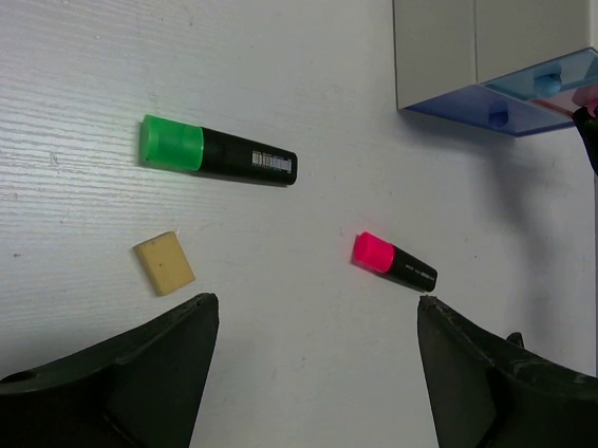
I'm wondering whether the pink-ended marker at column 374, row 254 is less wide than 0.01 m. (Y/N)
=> N
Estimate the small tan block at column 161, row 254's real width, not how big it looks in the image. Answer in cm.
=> approx. 2.4 cm
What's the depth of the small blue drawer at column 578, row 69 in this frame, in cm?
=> approx. 29.4 cm
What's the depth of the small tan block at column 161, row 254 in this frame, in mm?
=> approx. 237 mm
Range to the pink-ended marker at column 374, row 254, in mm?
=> approx. 342 mm
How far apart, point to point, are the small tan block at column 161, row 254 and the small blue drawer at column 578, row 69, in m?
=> approx. 0.311 m
